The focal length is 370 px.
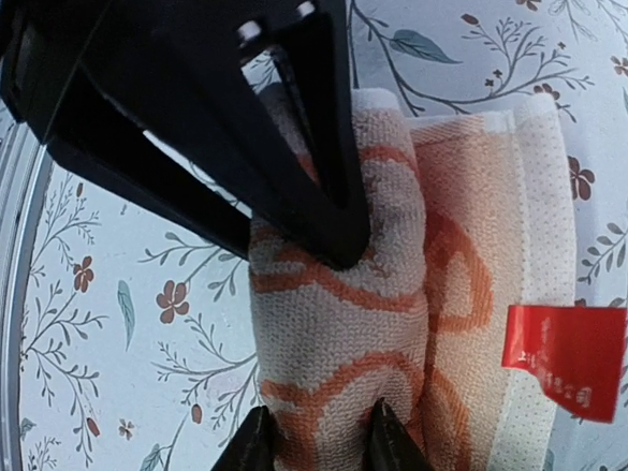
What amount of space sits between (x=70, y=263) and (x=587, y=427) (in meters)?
0.248

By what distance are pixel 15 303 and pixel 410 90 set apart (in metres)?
0.256

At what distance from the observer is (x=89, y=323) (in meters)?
0.157

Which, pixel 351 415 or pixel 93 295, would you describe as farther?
pixel 93 295

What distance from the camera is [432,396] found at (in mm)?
96

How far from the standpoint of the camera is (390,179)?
0.098 m

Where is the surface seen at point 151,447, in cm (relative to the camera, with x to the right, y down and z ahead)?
(-7.3, 9.6, 13.5)

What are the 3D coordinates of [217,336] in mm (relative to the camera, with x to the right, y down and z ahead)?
(-38, 40, 137)

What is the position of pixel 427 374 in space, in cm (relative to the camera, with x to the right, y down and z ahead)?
(3.3, 4.1, 9.8)

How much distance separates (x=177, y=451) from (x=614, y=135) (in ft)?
0.737

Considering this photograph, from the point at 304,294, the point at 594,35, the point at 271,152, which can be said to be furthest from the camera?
the point at 594,35

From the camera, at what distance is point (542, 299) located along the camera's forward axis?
8.1cm

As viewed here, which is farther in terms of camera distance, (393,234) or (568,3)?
(568,3)

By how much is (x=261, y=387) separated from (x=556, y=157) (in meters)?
0.099

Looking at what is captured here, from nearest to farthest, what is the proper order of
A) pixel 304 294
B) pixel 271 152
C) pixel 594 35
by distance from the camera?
pixel 271 152, pixel 304 294, pixel 594 35

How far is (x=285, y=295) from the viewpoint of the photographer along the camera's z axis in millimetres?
88

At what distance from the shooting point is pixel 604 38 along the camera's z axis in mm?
115

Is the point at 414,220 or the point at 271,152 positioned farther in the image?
the point at 414,220

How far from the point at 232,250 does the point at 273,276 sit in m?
0.019

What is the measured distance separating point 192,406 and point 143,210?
91mm

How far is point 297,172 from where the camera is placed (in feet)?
0.241

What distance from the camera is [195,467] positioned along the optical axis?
128 mm

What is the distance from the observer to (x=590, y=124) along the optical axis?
11.3 cm
